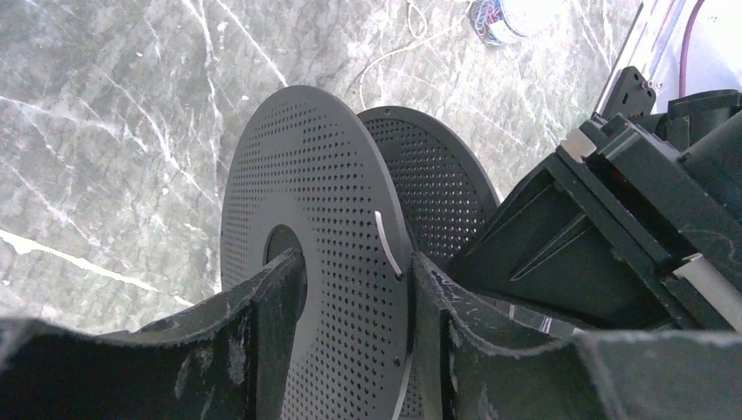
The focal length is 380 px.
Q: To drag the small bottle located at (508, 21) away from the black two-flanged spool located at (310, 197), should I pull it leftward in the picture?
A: no
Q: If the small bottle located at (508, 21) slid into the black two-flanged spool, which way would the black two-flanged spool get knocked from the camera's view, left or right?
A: left
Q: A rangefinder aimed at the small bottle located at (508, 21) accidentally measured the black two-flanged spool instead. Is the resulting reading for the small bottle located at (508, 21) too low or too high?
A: too low
